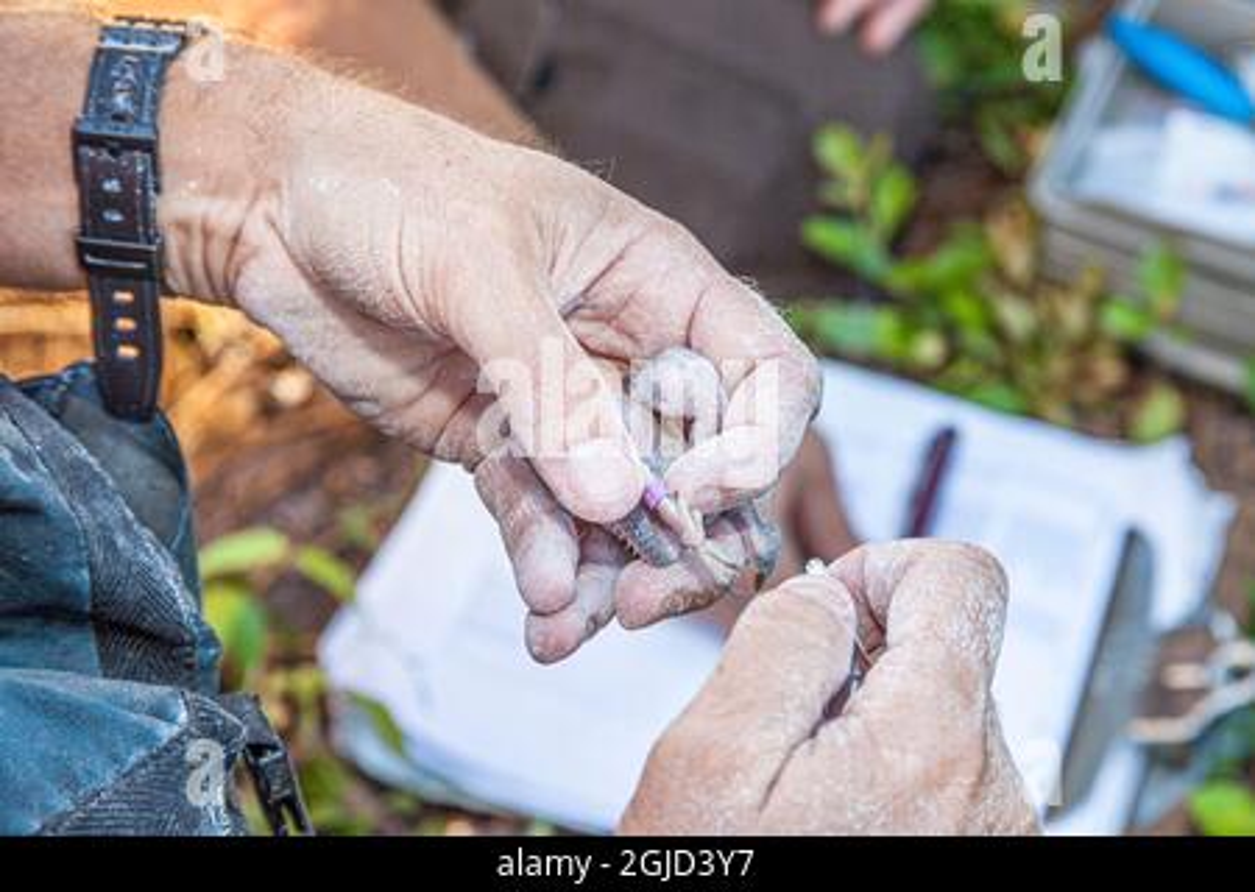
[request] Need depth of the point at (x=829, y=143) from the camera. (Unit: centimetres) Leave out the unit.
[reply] 93.9
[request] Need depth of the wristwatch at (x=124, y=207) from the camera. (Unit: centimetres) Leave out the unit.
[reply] 63.3
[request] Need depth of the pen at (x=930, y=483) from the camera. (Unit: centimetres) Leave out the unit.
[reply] 85.5
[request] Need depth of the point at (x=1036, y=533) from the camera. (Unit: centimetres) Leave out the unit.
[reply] 84.9
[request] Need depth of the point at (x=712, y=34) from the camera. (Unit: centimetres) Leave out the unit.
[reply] 92.9
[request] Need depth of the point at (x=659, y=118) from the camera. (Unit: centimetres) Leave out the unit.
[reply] 91.5
